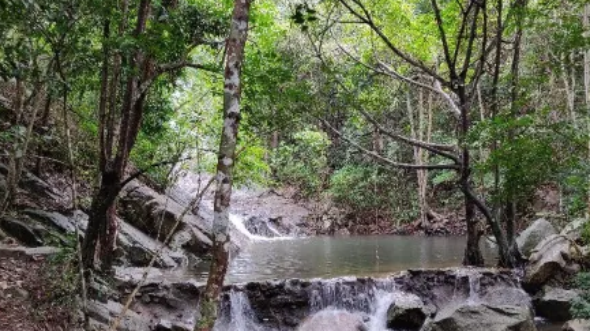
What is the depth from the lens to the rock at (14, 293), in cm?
658.2
